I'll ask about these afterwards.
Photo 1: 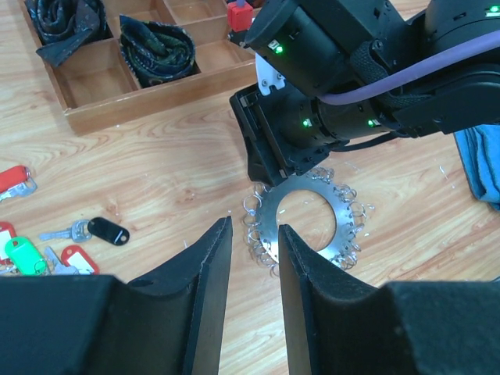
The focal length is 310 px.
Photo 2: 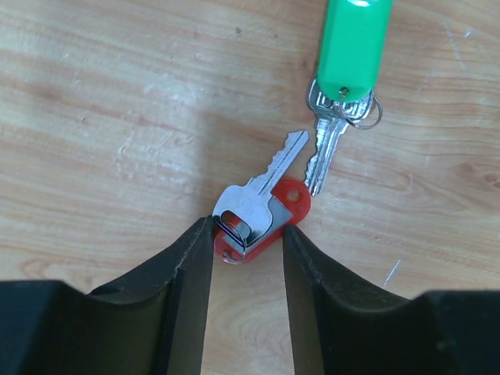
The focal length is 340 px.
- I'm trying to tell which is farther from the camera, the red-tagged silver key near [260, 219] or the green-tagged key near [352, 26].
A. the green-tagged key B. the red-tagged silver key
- B
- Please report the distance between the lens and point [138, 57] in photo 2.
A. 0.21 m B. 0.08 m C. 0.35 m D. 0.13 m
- D
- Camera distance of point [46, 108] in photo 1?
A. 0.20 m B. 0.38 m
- B
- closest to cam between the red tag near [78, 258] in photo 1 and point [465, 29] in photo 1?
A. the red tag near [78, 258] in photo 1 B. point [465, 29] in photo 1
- B
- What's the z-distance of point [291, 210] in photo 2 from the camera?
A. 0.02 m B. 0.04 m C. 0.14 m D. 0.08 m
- C
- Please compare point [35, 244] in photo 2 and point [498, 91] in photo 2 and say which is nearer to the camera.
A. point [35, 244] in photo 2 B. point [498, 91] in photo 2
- B
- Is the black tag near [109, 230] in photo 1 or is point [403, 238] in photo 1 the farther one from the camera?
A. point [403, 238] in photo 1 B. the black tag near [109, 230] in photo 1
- A
